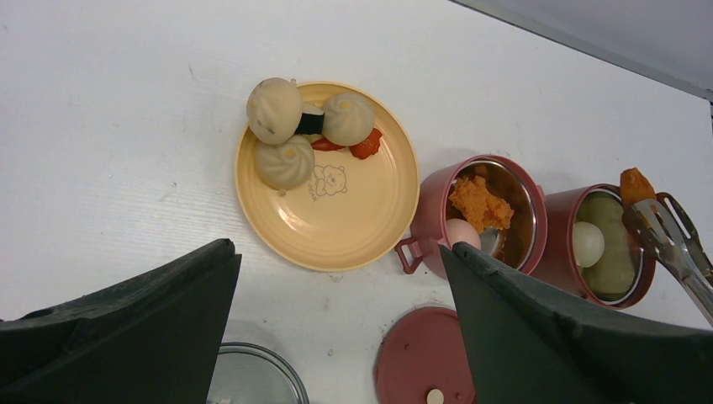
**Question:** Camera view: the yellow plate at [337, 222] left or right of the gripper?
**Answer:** Left

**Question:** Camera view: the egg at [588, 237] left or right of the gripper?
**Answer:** Right

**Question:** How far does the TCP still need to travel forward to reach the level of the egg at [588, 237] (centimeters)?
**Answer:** 19.0 cm

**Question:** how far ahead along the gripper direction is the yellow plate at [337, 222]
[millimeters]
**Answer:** 155 mm

